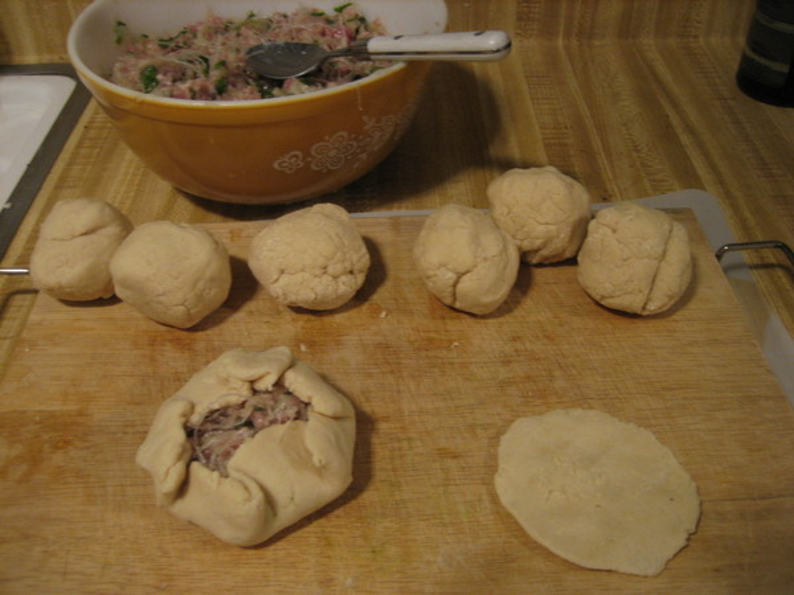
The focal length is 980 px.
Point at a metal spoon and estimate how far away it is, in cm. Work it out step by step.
Position in the image: (379, 49)
Edge pixels: (246, 60), (508, 41)
Size in pixels = √((508 - 246)² + (60 - 41)²) = 263 px
Real size ≈ 16.5 cm
Distance from the camera = focal length × real size / size in pixels = 980 × 16.5 / 263 = 61.5 cm
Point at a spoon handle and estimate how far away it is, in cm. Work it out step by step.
Position in the image: (442, 46)
Edge pixels: (367, 48), (510, 44)
Size in pixels = √((510 - 367)² + (48 - 44)²) = 143 px
Real size ≈ 8.7 cm
Distance from the camera = focal length × real size / size in pixels = 980 × 8.7 / 143 = 59.6 cm
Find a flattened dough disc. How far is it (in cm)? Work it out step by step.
Position in the image: (596, 491)
Edge pixels: (500, 443), (688, 536)
Size in pixels = √((688 - 500)² + (536 - 443)²) = 210 px
Real size ≈ 11.2 cm
Distance from the camera = focal length × real size / size in pixels = 980 × 11.2 / 210 = 52.3 cm
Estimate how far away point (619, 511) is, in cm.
51.7
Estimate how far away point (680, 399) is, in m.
0.564
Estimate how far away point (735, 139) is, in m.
0.810
